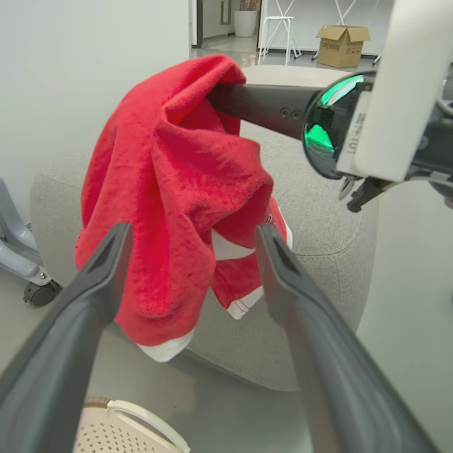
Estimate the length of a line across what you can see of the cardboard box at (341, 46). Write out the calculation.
Physical size ≈ 39.9 cm
Edges: (319, 45), (363, 47)
Size in the image = sqrt((363 - 319)^2 + (47 - 45)^2) = 44 px
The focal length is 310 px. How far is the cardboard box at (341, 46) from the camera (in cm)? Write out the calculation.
Distance from the camera = focal length * physical size / size in the image = 310 * 39.9 / 44 = 281.1 cm
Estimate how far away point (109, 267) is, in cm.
8.1
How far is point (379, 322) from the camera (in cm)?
64.6
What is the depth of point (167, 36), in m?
1.14
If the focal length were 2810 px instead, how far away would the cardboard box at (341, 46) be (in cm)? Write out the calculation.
Distance from the camera = focal length * physical size / size in the image = 2810 * 39.9 / 44 = 2548.2 cm
